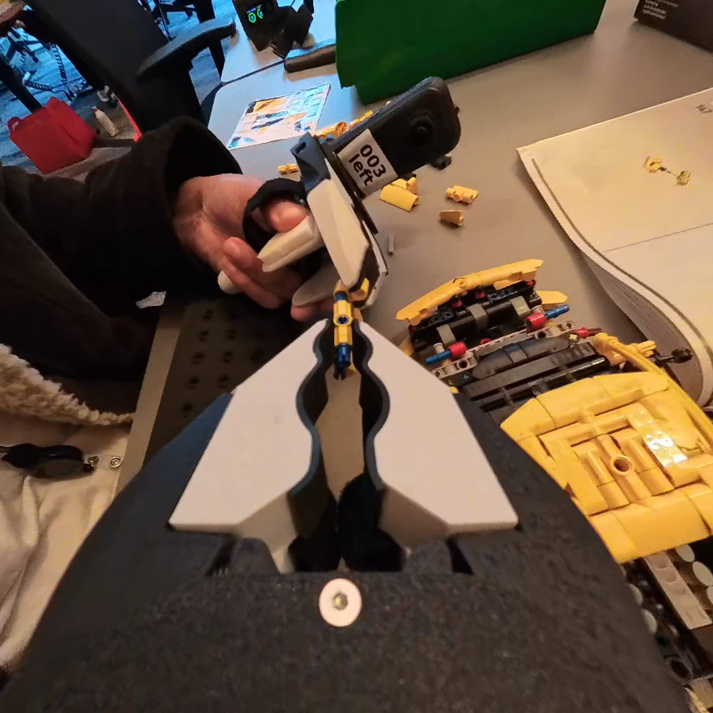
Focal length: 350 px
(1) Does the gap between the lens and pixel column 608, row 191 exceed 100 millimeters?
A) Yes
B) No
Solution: A
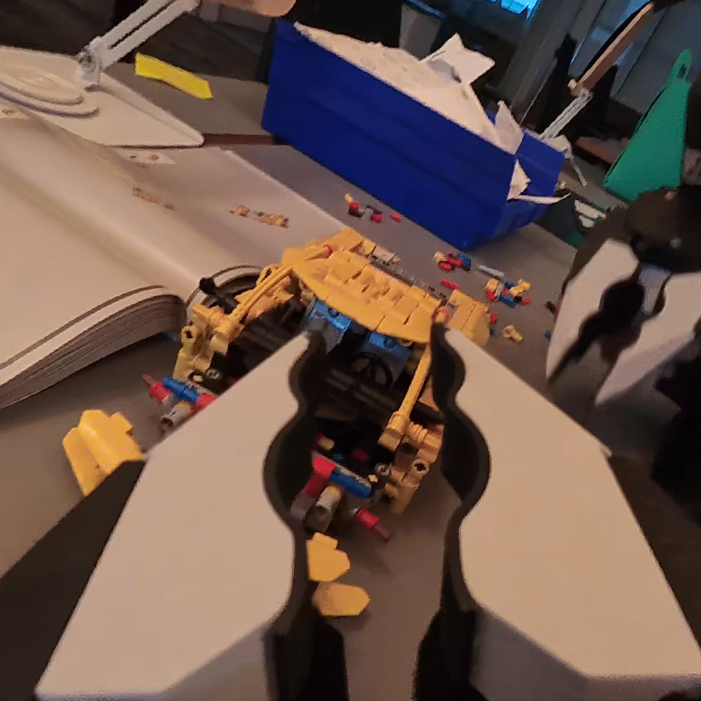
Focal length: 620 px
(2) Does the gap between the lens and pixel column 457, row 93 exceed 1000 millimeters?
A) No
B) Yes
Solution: A
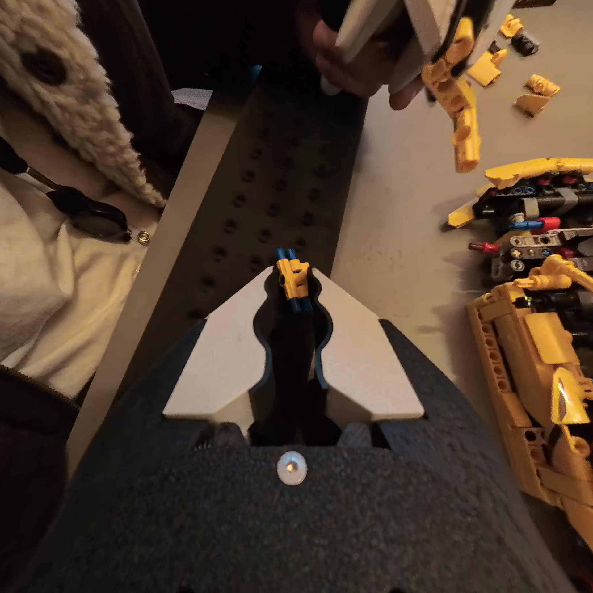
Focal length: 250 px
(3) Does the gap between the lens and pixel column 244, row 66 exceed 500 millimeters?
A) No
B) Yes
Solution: A
